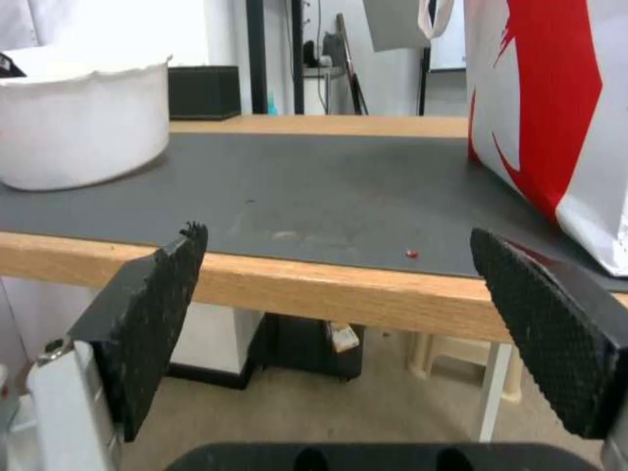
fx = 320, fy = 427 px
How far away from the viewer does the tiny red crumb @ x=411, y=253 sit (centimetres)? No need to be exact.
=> 26 cm
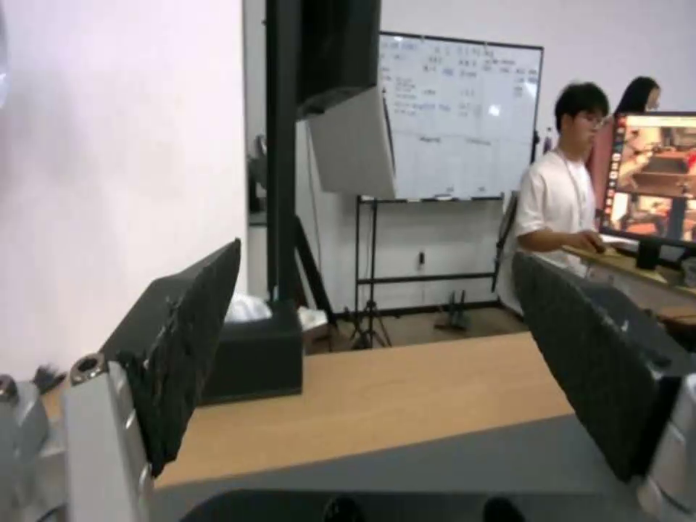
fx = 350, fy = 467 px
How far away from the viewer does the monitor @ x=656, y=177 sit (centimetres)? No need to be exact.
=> 129 cm
